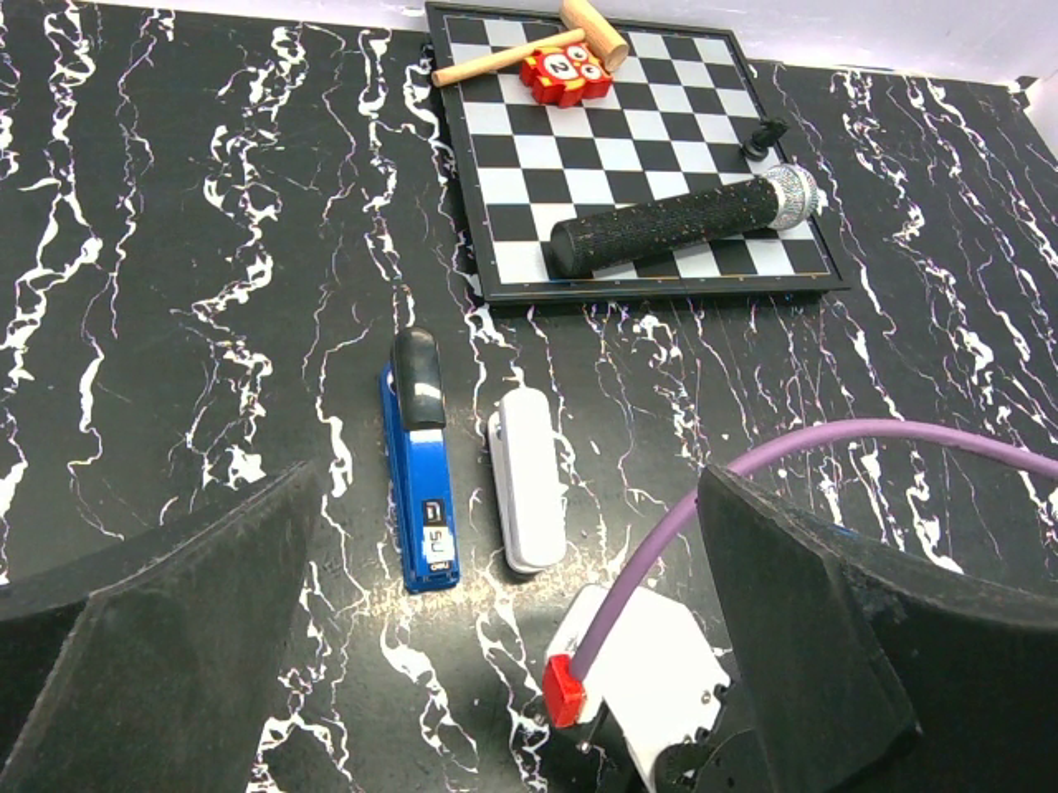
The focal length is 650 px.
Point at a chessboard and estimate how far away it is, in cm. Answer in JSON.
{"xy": [538, 166], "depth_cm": 51.4}
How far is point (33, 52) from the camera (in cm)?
47.8
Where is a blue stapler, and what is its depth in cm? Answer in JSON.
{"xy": [414, 397], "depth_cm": 37.5}
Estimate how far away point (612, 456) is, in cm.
44.4
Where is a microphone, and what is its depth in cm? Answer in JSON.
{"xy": [777, 199], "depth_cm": 50.2}
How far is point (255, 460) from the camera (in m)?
0.389
